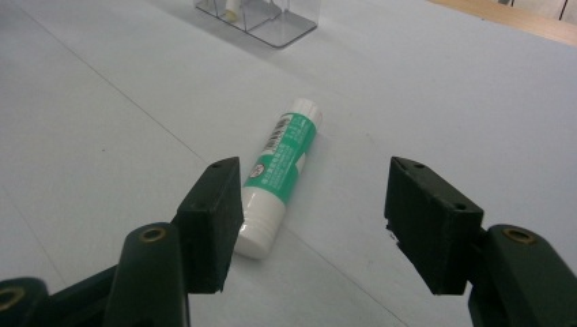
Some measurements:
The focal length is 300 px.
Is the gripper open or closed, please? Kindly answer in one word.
Open
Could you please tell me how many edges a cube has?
Twelve edges
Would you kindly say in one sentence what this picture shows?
It shows a gripper's black jaws reaching toward a small white cylinder with a green label on a light-coloured surface.
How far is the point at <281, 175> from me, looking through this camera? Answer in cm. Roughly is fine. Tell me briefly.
Approximately 15cm.
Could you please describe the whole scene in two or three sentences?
A white and green glue stick lies on a pale, flat surface between the two black jaws of a gripper. Behind it, part of a clear plastic container with something white inside is visible at the top edge. A strip of light wood can be seen in the upper right corner.
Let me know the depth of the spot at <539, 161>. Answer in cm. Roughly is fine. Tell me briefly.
I'd say 19cm.
